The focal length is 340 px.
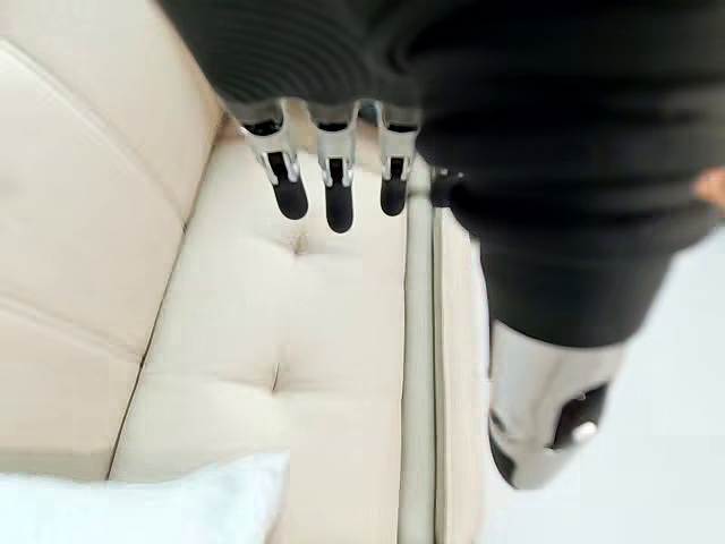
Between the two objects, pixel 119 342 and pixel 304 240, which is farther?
pixel 304 240

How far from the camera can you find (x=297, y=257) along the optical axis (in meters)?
0.56

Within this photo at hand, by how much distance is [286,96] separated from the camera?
83 millimetres

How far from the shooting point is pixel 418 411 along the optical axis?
522 mm

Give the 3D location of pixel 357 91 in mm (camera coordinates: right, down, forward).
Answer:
(-3, -39, 71)

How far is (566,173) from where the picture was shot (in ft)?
0.15

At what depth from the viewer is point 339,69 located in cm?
6.8

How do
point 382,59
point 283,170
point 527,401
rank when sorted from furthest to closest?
point 283,170, point 527,401, point 382,59

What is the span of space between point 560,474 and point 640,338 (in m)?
0.32

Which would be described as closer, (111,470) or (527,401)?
(527,401)

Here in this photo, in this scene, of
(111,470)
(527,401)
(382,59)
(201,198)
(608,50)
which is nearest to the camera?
(608,50)

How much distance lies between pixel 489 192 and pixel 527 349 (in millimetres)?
41

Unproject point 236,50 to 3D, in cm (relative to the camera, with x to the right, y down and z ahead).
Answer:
(-2.8, -4.8, 7.2)

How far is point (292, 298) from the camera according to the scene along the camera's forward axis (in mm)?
525

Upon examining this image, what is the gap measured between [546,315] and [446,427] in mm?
490

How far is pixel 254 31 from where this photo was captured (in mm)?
66

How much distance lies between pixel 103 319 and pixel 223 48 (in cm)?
44.5

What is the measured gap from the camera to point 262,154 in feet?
0.54

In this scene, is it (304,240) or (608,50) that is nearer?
(608,50)

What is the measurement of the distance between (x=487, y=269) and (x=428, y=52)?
0.118 ft

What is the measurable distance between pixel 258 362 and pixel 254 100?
1.423 ft

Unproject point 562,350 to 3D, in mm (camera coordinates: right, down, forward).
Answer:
(40, 15, 73)

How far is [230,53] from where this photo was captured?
0.240ft
